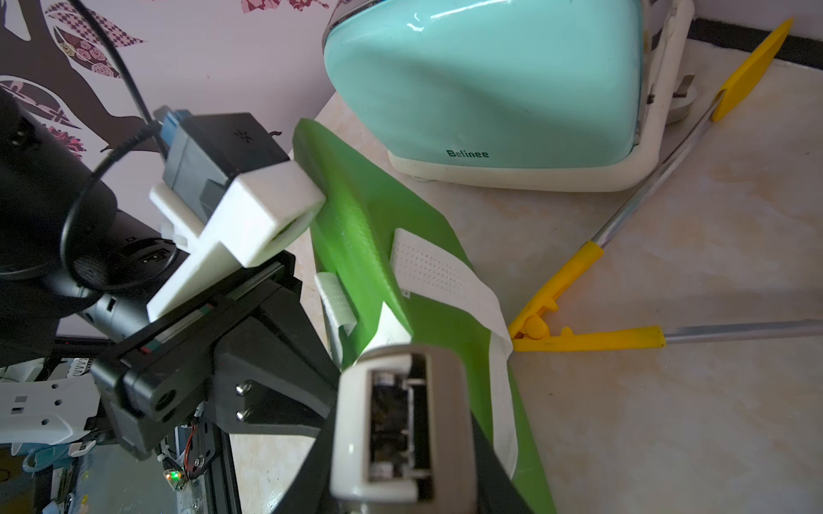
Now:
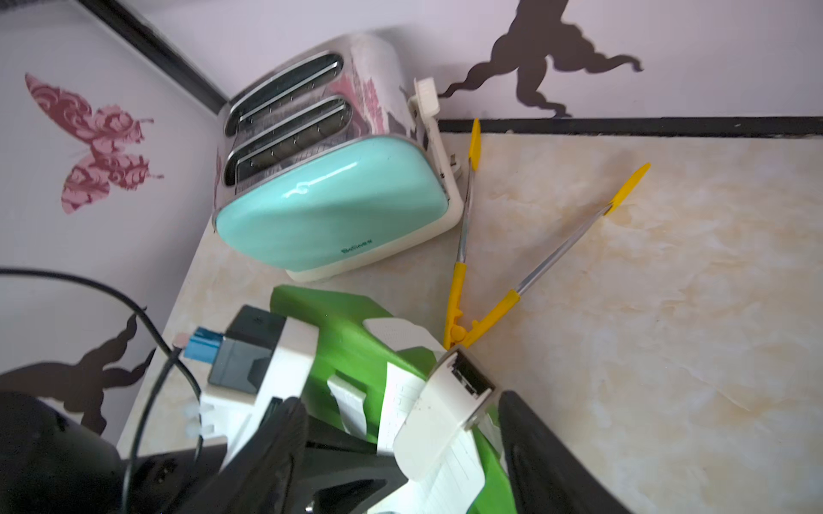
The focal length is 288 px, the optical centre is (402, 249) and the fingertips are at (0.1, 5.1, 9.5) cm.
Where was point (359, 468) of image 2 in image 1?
[307, 393]
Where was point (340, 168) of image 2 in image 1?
[482, 2]
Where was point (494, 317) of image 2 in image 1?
[602, 343]
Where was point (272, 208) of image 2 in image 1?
[376, 43]
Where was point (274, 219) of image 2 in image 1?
[376, 61]
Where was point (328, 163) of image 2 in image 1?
out of view
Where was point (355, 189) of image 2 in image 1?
[491, 50]
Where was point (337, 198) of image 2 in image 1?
[459, 58]
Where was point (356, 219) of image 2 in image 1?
[478, 108]
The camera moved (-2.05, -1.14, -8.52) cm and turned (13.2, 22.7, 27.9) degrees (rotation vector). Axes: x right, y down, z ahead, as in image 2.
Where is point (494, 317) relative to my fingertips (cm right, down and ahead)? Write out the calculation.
In image 1: (602, 343)
Lens distortion: small, but non-square pixels can throw off triangulation
Depth ≈ 33.4 cm
Right of the camera ≈ 10.8 cm
Down from the camera ≈ 7.4 cm
Offset = (right, down, depth) − fingertips = (10.8, 7.4, 33.4) − (0.1, 5.1, 9.5) = (10.7, 2.3, 23.9) cm
Is that point where the fingertips would close? no
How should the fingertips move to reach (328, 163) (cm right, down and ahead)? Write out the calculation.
In image 1: out of view, so can't triangulate
Depth ≈ 25.5 cm
Right of the camera ≈ -6.5 cm
Down from the camera ≈ -7.1 cm
Offset = (right, down, depth) − fingertips = (-6.5, -7.1, 25.5) − (0.1, 5.1, 9.5) = (-6.6, -12.2, 16.0) cm
Is that point where the fingertips would close? no
